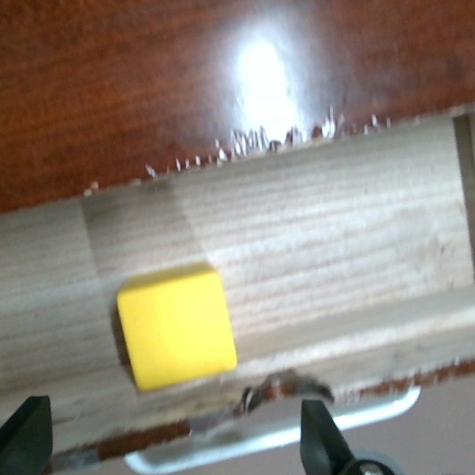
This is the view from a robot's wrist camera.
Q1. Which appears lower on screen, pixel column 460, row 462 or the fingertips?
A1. In the photo, pixel column 460, row 462 appears lower than the fingertips.

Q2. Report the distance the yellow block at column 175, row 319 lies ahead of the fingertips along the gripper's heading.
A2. 1.8 inches more.

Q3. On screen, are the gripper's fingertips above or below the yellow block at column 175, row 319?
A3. In the photo, the gripper's fingertips are below the yellow block at column 175, row 319.

